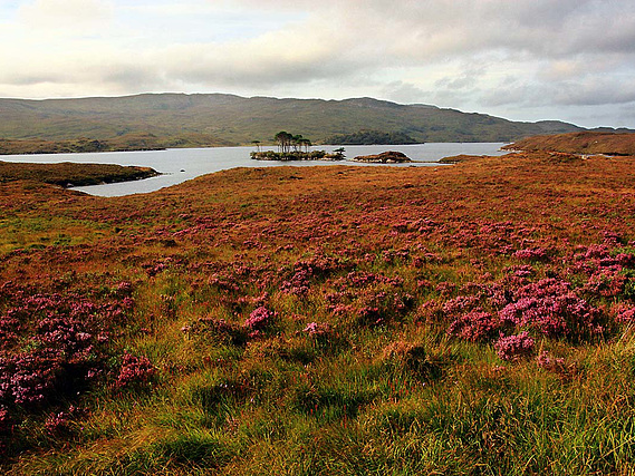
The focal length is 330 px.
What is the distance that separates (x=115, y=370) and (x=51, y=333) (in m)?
2.72

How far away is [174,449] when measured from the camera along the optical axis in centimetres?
370

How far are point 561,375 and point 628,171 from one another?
2461 inches

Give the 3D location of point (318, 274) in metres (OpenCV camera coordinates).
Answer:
(0.03, 1.23, 11.05)

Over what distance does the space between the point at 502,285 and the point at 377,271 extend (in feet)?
12.1

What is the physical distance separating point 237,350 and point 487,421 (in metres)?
4.04

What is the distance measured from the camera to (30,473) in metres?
3.66

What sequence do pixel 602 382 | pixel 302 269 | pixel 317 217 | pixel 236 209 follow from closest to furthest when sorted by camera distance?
pixel 602 382
pixel 302 269
pixel 317 217
pixel 236 209

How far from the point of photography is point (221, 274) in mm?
11399

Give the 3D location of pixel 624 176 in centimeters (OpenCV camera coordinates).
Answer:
(3862, -772, 4212)

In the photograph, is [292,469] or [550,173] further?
[550,173]

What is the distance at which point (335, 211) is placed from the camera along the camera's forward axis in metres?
28.5

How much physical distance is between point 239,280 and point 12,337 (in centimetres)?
561

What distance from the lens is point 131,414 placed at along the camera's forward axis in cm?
453

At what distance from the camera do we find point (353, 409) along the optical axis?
4.25 m

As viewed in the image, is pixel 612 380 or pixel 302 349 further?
pixel 302 349

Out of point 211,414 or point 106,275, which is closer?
point 211,414

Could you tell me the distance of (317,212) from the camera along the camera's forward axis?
28.3 m

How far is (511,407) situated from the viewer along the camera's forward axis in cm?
373

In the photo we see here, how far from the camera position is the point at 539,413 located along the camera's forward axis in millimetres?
3724

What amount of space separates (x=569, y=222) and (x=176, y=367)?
2024cm

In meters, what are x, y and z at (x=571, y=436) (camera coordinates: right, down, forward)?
(2.52, 1.97, 3.31)

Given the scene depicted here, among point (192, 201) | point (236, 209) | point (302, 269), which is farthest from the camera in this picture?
point (192, 201)
